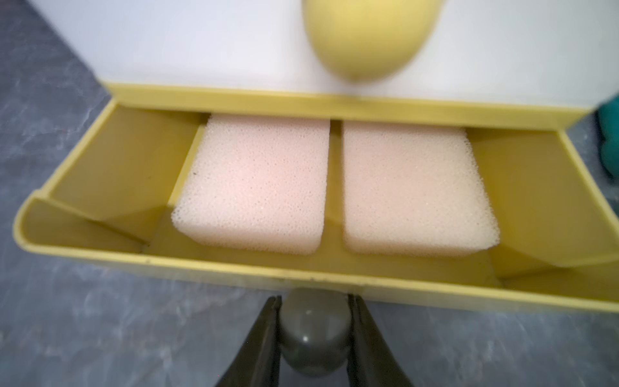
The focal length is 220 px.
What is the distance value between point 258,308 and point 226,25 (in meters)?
0.115

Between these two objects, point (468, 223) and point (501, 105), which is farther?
point (468, 223)

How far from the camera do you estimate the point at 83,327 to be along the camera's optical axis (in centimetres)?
10.9

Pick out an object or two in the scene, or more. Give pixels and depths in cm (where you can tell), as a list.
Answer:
- pulled-out yellow plastic bottom drawer [234, 263]
- pale pink foam sponges [254, 187]: 10.7 cm

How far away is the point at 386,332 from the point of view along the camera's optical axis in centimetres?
11.0

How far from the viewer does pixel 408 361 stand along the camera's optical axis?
4.12 inches

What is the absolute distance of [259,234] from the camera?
0.336 ft

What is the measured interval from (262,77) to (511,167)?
127 millimetres

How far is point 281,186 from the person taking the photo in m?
0.108

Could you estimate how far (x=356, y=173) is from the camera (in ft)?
0.368

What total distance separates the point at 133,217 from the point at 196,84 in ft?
0.252

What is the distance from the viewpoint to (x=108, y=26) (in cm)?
6.5

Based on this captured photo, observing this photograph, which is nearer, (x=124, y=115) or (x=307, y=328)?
(x=307, y=328)

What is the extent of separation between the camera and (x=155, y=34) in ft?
0.217

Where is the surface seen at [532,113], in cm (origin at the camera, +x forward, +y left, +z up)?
(8.2, -8.4, 2.6)

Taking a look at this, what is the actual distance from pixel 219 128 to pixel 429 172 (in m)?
0.114

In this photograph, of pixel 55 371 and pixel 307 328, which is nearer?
pixel 307 328

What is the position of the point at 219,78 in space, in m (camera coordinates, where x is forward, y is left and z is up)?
(0.076, 0.032, 0.036)
